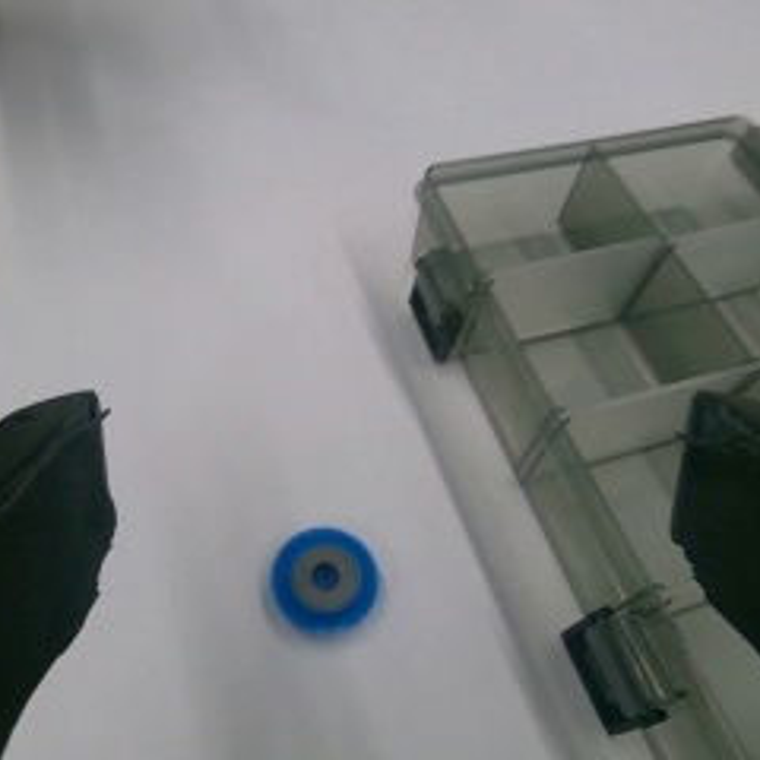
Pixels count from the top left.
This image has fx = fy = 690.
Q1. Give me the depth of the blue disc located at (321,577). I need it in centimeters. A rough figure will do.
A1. around 19 centimeters

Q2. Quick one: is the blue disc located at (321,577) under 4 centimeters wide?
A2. yes

